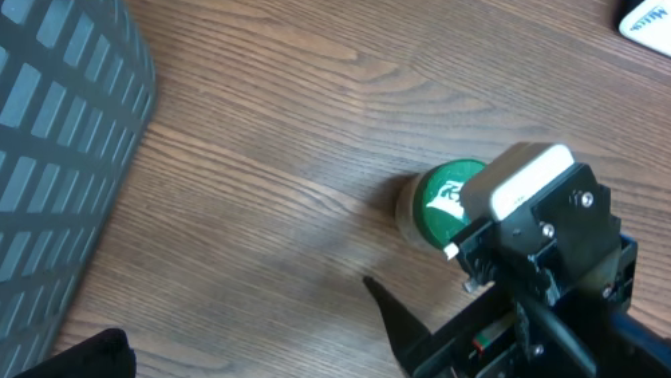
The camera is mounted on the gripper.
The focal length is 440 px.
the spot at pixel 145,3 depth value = 378 mm
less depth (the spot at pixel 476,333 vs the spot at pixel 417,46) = the spot at pixel 476,333
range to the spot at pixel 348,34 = 389 mm
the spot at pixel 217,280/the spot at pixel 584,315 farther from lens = the spot at pixel 217,280
